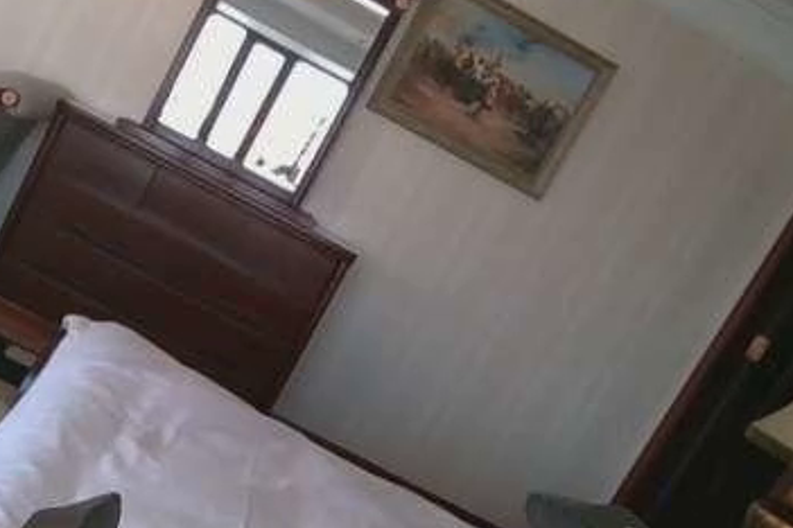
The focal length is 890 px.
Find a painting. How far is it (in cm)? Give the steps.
Position in the image: (482, 80)
Opposite edges: (402, 35), (577, 133)
Apparent size = sqrt((577 - 402)^2 + (133 - 35)^2) = 201 px
Real size ≈ 79.8 cm
Depth = focal length * real size / apparent size = 890 * 79.8 / 201 = 353.3 cm
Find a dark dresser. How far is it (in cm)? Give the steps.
Position in the image: (125, 229)
Opposite edges: (23, 186), (312, 331)
Apparent size = sqrt((312 - 23)^2 + (331 - 186)^2) = 323 px
Real size ≈ 112.2 cm
Depth = focal length * real size / apparent size = 890 * 112.2 / 323 = 309.2 cm
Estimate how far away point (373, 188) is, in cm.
355.3
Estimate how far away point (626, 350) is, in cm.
368.9
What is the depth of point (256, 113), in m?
3.461
